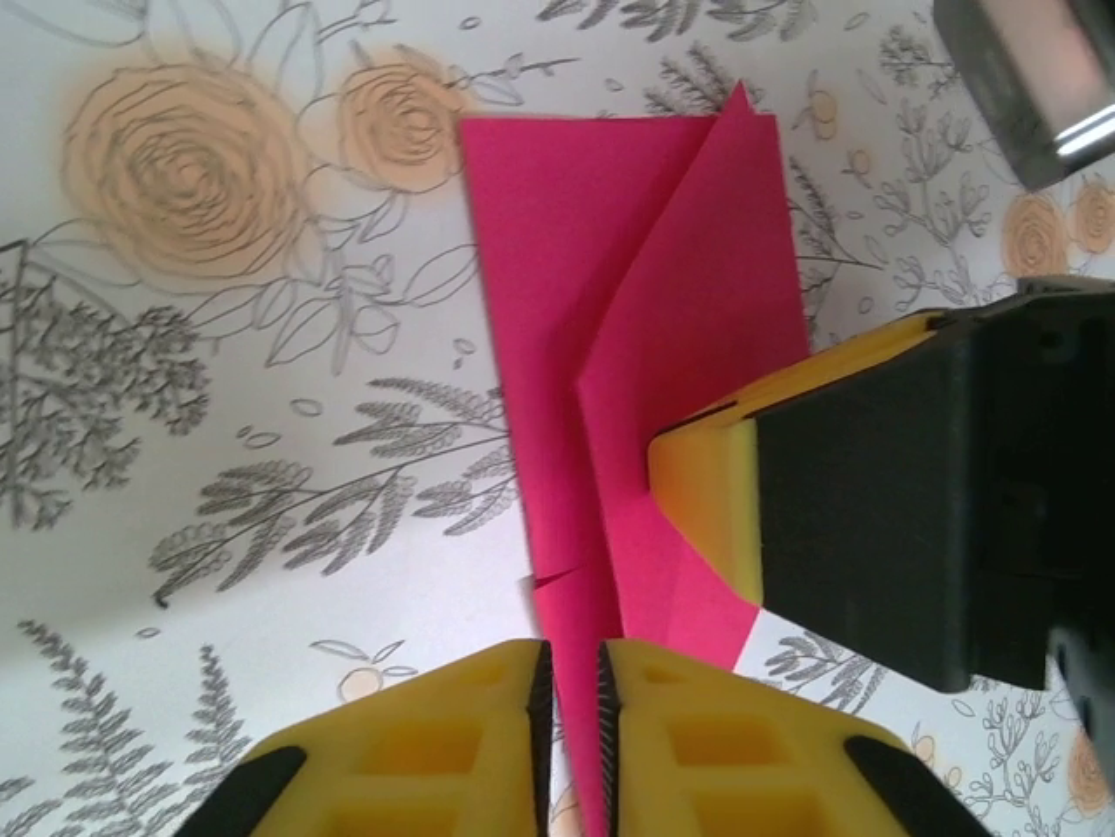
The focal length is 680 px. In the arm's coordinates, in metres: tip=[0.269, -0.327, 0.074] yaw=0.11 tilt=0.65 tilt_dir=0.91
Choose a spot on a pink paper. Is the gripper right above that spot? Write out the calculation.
Pink paper: pixel (593, 244)
Spot straight below the gripper: (446, 580)
Gap right in the image ≈ 0.035 m
Gap up in the image ≈ 0.075 m
Image right, in the arm's axes = (cos(yaw), sin(yaw)) = (cos(0.11), sin(0.11)) = (0.994, 0.110)
Image up, in the arm's axes = (-sin(yaw), cos(yaw)) = (-0.110, 0.994)
Move = gap right × image right + gap up × image up = 0.035 × (0.994, 0.110) + 0.075 × (-0.110, 0.994) = (0.027, 0.078) m
Goal = tip + move = (0.269, -0.327) + (0.027, 0.078) = (0.296, -0.249) m
Length of the move = √(0.027² + 0.078²) = 0.083 m
Lined up (within 0.02 m)? 0.083 ≥ 0.02, so no
